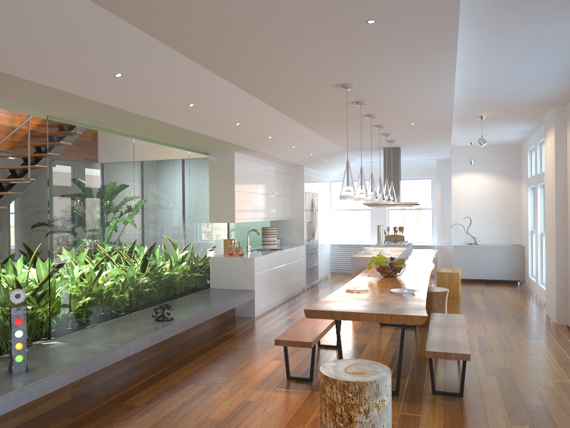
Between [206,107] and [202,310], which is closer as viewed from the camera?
[206,107]

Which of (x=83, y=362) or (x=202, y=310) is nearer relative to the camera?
(x=83, y=362)

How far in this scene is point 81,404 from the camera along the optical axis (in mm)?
3719

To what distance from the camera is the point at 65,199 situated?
14.2 feet

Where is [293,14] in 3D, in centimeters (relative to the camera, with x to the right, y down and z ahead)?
(5, -110, 274)

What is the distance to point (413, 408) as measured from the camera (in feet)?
11.7

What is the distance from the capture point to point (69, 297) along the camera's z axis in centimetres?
437

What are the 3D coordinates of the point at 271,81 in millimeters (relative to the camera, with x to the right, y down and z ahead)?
(-110, -1109, 4142)

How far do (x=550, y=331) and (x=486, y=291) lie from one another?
115 inches

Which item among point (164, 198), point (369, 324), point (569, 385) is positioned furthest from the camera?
point (369, 324)

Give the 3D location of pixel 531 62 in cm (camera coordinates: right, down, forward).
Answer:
(214, -131, 429)

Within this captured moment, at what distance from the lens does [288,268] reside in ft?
26.7

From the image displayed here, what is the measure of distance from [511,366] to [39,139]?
6.58 metres

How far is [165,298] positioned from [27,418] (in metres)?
2.48

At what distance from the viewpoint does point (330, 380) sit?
3.08 m

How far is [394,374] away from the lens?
14.2ft

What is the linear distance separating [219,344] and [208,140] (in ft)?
7.53

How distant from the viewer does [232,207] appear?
6.81m

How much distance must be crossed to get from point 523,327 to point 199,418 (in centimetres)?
430

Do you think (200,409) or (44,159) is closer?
(200,409)

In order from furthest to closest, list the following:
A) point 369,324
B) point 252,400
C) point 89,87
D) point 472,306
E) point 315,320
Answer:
point 472,306 → point 369,324 → point 315,320 → point 252,400 → point 89,87

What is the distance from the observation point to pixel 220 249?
287 inches

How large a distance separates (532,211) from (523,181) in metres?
0.83
